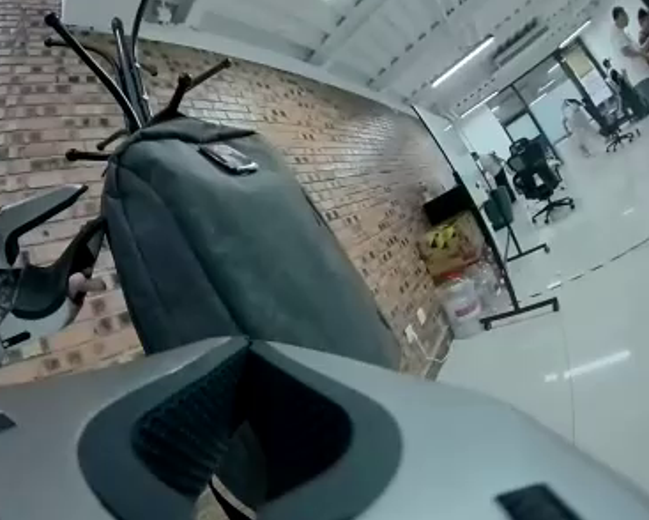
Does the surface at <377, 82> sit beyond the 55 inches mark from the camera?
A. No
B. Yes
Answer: B
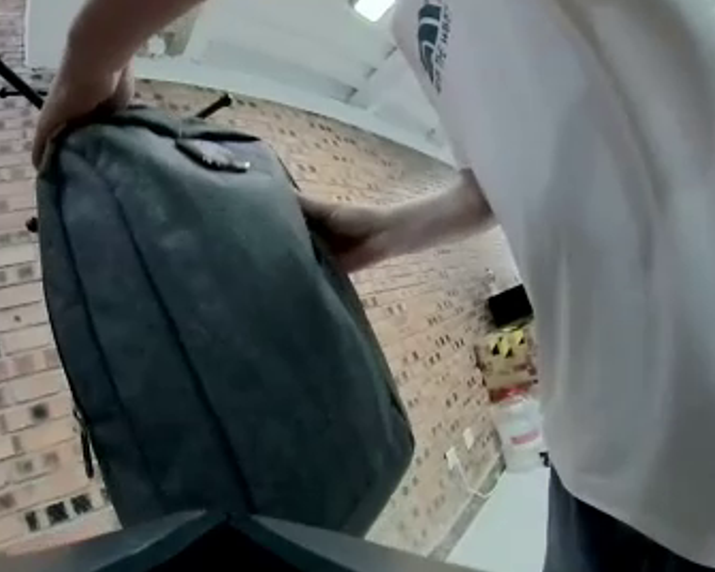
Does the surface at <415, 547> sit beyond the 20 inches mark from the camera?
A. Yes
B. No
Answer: A
